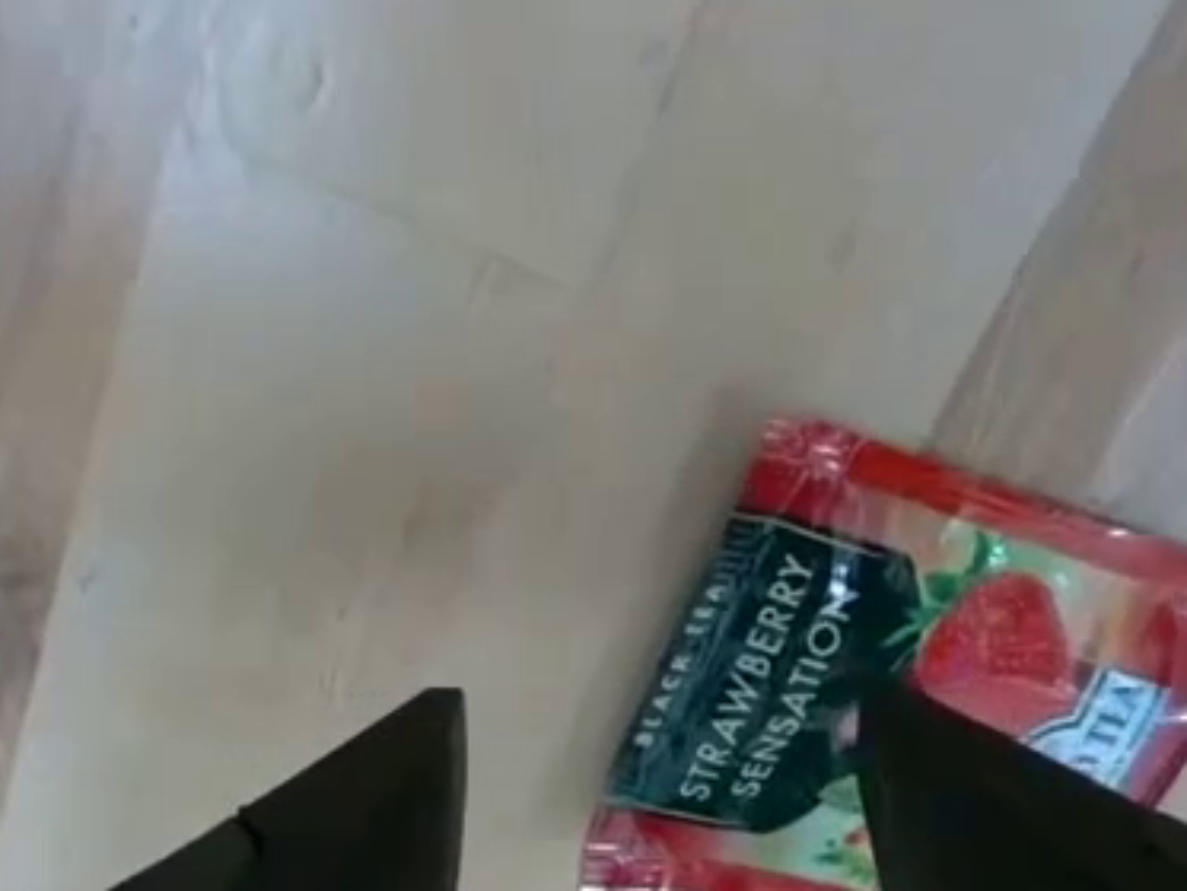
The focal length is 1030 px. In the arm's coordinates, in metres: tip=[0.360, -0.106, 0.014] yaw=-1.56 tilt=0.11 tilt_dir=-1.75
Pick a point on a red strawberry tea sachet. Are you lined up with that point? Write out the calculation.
Red strawberry tea sachet: at (1083, 631)
Going straight down, the gripper lands at: (644, 659)
Gap right in the picture ~ 0.055 m
Gap up in the picture ~ 0.001 m
Picture right, in the arm's axes = (cos(yaw), sin(yaw)) = (cos(-1.56), sin(-1.56)) = (0.011, -1.000)
Picture up, in the arm's axes = (-sin(yaw), cos(yaw)) = (1.000, 0.011)
Move = gap right * picture right + gap up * picture up = 0.055 * (0.011, -1.000) + 0.001 * (1.000, 0.011) = (0.002, -0.055) m
New position = tip + move = (0.360, -0.106) + (0.002, -0.055) = (0.362, -0.161) m
Distance to move = sqrt(0.002**2 + (-0.055)**2) = 0.055 m
Lined up (within 0.02 m)? 0.055 >= 0.02, so no
